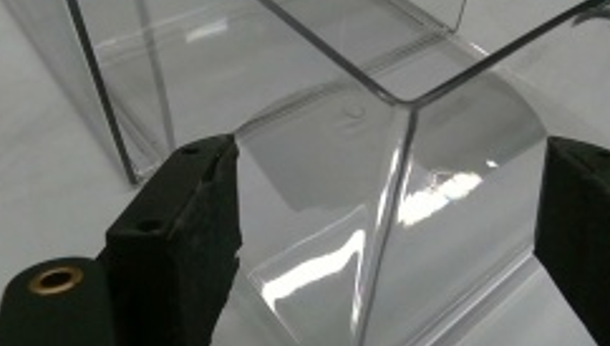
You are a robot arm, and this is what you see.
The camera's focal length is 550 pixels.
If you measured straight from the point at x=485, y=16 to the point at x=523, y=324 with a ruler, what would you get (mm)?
Approximately 145 mm

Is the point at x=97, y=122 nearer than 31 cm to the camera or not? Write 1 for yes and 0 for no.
1

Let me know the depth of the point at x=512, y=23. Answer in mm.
Approximately 238 mm

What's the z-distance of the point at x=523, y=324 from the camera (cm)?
Approximately 15.4 cm

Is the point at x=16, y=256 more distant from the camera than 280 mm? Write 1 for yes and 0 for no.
0

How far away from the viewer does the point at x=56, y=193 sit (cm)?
Approximately 18.2 cm

